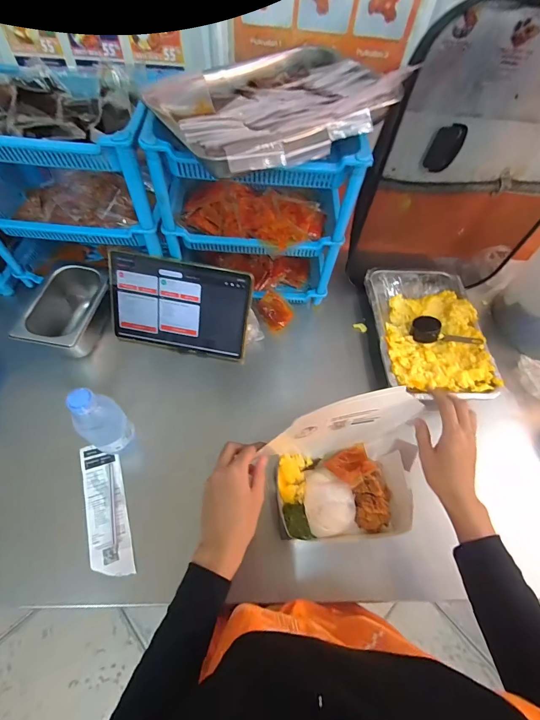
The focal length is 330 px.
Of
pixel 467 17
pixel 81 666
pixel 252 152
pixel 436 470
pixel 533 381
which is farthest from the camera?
pixel 81 666

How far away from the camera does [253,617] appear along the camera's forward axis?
31.0 centimetres

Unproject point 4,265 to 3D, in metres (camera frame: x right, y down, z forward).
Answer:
(-0.496, -0.176, 0.621)

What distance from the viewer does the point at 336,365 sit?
0.73 metres

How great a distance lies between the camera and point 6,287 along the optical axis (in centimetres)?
63.3

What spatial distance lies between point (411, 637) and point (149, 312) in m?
1.31

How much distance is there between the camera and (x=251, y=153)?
362 millimetres

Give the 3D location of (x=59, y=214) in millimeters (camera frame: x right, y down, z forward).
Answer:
(-362, -251, 573)

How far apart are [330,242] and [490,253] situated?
487 mm

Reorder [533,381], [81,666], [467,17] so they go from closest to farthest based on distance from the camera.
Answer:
1. [467,17]
2. [533,381]
3. [81,666]

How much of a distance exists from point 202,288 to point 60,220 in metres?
0.27

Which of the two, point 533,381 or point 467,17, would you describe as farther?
point 533,381

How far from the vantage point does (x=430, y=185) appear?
2.331 feet

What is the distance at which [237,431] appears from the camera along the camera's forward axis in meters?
0.68

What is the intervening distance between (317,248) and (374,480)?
0.39 meters

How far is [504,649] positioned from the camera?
0.36 meters

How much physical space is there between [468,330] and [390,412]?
296 millimetres

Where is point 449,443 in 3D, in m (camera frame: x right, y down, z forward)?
(0.234, 0.109, 0.435)

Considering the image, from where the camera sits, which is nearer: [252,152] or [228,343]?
[252,152]

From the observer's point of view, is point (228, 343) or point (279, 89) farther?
point (228, 343)

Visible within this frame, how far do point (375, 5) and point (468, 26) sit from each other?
0.15 m

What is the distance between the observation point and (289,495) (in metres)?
0.51

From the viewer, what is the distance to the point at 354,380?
2.360 ft
